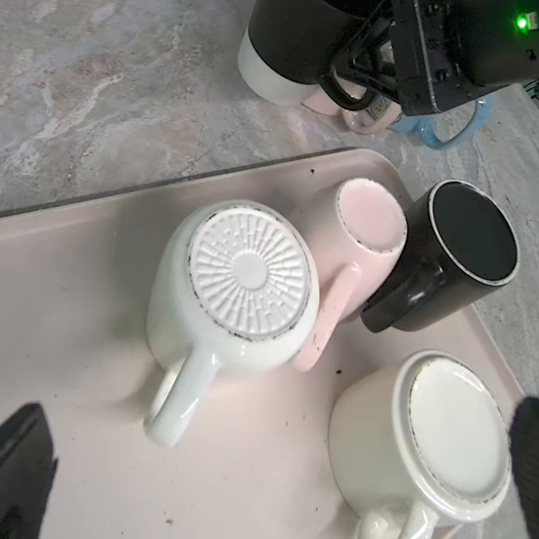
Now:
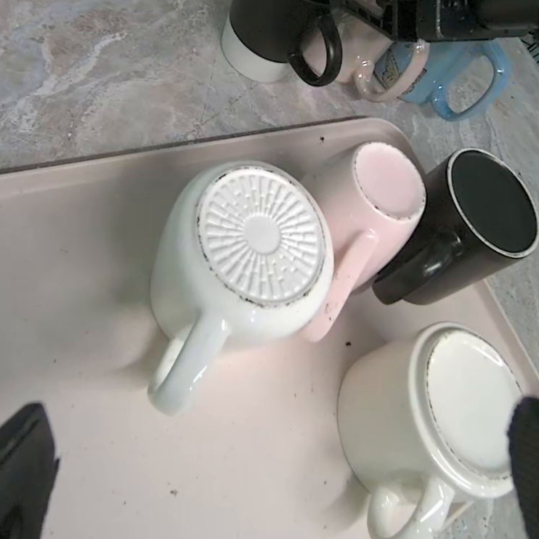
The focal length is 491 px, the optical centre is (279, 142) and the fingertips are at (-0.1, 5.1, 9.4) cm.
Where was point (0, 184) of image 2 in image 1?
[3, 226]
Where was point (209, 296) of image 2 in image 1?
[200, 332]
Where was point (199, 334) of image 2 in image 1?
[191, 368]
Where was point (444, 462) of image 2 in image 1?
[427, 487]
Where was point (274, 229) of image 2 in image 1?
[261, 265]
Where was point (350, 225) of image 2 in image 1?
[335, 259]
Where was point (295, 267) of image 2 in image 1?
[281, 301]
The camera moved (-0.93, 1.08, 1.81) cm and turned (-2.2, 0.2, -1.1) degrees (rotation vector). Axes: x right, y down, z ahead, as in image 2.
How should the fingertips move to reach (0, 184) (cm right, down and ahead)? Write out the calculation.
Same point in image 1: (3, 226)
Lens distortion: small, but non-square pixels can throw off triangulation
Estimated depth ~ 29.1 cm
Right of the camera ~ -16.6 cm
Down from the camera ~ 2.3 cm
Offset = (right, down, depth) - fingertips = (-16.6, 2.3, 29.1) - (-0.1, 5.1, 9.4) = (-16.5, -2.8, 19.7) cm
Between the fingers? no
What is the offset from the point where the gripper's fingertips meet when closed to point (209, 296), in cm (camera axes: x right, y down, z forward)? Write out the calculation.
Same point in image 1: (200, 332)
Lens distortion: small
Corrected for the turn = (200, 332) rotated by (2.2, -0.2, 1.1) degrees = (196, 309)
Parallax in x = 196 - 209 = -13 px
Pixels from centre = 196 - 279 = -83 px
Depth = (focal length * move right - pixels from centre * move ahead) / parallax = (491 * (-0.93) - (-83) * 1.81) / (-13) = (-456.63 - (-150.23)) / (-13) = -306.4 / (-13) = 23.6 cm
Right of the camera ~ -3.4 cm
Down from the camera ~ 6.9 cm
Offset = (right, down, depth) - fingertips = (-3.4, 6.9, 23.6) - (-0.1, 5.1, 9.4) = (-3.3, 1.8, 14.2) cm
Between the fingers? no
